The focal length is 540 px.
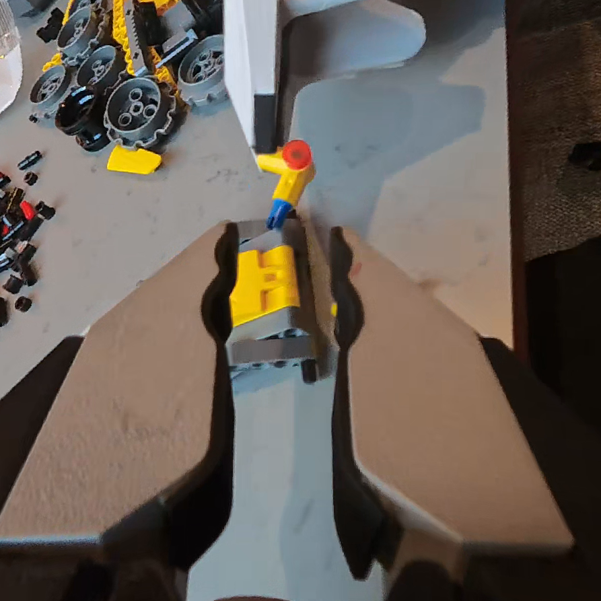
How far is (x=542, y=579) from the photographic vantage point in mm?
62

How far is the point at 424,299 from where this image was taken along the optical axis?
10.5 centimetres

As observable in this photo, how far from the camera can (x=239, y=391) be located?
0.630 feet

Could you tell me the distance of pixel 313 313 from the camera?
0.617ft

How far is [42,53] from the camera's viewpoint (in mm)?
375

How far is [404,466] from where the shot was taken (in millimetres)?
73
